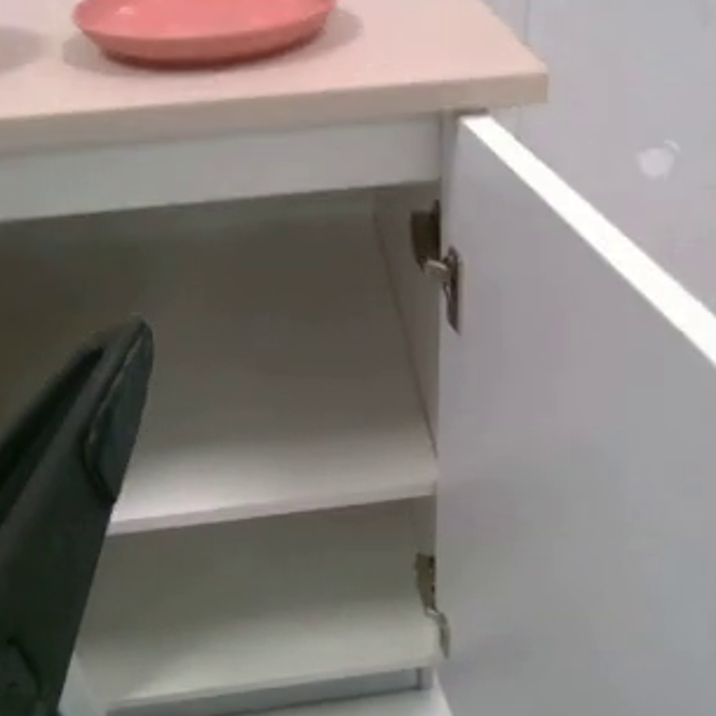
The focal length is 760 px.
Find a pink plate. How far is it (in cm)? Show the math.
Position in the image: (132, 15)
Opposite edges: (73, 17), (325, 17)
Size in the image = 325 − 73 = 252 px
Real size ≈ 16.0 cm
Distance from the camera = focal length × real size / size in the image = 760 × 16.0 / 252 = 48.3 cm
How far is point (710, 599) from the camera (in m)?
0.290
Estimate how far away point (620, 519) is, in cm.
34.6
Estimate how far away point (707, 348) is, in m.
0.268
